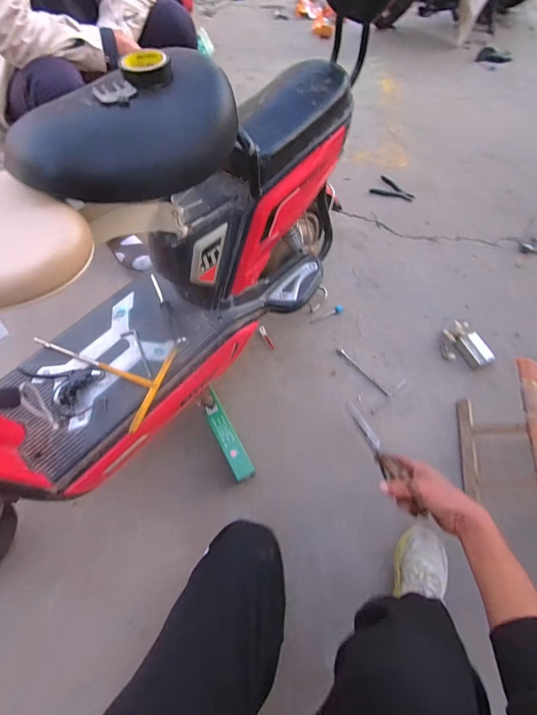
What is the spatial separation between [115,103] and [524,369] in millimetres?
868

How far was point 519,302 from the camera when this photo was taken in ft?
3.54

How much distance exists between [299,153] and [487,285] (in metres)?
0.91

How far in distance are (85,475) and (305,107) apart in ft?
2.53

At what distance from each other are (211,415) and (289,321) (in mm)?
404

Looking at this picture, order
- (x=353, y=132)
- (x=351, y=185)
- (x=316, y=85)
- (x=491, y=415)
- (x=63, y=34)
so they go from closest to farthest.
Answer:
(x=316, y=85) < (x=63, y=34) < (x=491, y=415) < (x=351, y=185) < (x=353, y=132)

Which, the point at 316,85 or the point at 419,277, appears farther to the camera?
the point at 419,277

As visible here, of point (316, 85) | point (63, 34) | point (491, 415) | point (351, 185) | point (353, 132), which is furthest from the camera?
point (353, 132)

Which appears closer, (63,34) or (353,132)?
(63,34)

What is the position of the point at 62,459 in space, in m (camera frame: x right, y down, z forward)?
(-0.358, 0.173, 0.569)

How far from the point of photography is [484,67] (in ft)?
5.73

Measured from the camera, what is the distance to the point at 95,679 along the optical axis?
2.249ft

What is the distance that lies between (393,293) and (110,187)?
3.152 ft

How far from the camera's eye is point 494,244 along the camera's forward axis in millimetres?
1161

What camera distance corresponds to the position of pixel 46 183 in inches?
13.63

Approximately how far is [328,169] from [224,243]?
0.906ft

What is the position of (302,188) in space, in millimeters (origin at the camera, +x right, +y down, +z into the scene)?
(66, -336, 612)

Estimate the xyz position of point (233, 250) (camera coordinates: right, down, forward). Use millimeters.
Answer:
(-67, -211, 609)

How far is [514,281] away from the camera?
1.12 meters

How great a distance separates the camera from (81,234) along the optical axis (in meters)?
0.36

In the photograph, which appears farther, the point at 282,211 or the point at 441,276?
the point at 441,276

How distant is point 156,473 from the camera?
34.89 inches

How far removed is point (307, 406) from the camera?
3.127 feet
